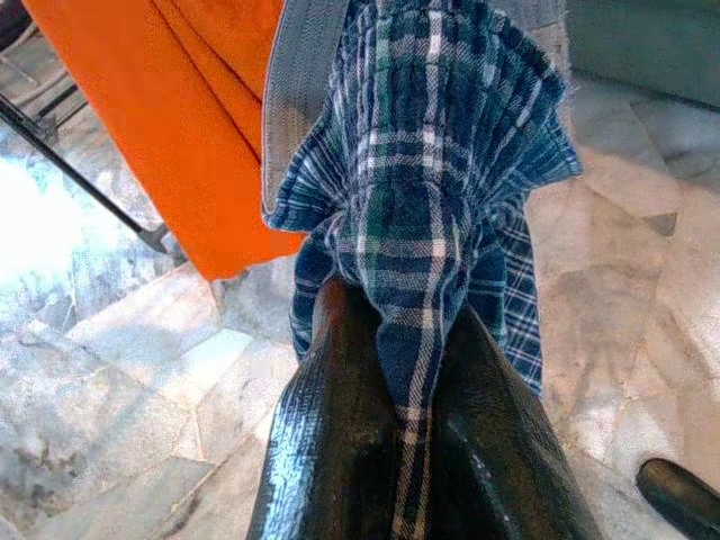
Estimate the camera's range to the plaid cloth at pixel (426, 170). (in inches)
2.7 inches.
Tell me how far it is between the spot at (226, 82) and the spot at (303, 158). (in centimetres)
46.1 centimetres.
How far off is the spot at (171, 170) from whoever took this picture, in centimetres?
59.2 centimetres.
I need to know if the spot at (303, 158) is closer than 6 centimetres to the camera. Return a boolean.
False
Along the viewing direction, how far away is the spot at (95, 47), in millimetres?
481 millimetres.
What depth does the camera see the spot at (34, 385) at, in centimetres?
94.2 centimetres.
